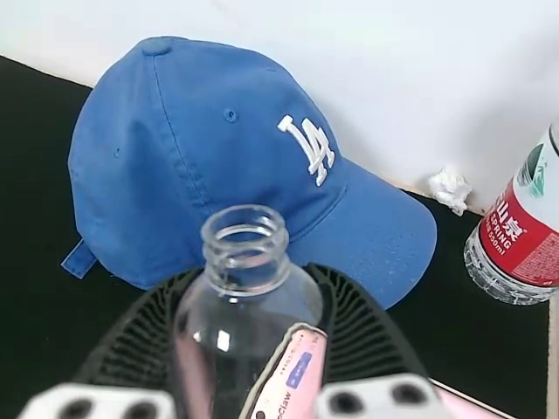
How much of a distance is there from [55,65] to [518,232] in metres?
0.434

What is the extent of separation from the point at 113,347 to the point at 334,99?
268 millimetres

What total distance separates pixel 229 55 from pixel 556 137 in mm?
170

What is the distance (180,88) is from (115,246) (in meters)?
0.098

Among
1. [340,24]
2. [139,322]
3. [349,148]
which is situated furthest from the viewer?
[349,148]

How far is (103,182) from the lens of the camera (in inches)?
8.56

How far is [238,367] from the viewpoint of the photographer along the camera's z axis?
3.94 inches

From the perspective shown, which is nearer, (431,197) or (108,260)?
(108,260)

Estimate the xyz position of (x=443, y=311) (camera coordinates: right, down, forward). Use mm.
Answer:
(106, 66, 250)

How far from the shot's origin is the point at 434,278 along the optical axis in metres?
0.262

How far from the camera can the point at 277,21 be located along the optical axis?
285 millimetres

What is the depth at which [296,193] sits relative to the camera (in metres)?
0.242

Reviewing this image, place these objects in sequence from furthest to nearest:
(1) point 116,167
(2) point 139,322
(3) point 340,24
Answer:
(3) point 340,24
(1) point 116,167
(2) point 139,322

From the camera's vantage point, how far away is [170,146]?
0.206 metres

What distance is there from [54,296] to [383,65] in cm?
26.8

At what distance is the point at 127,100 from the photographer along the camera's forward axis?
20.9 cm

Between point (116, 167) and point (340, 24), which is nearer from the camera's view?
point (116, 167)

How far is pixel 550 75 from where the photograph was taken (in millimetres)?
243

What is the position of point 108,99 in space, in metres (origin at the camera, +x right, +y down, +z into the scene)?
(-0.092, -0.059, 0.220)

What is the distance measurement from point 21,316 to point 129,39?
241 millimetres

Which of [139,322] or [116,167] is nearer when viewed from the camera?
[139,322]

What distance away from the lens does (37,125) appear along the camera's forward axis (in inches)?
13.55

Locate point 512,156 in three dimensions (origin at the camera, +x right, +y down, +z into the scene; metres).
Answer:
(0.176, -0.037, 0.295)
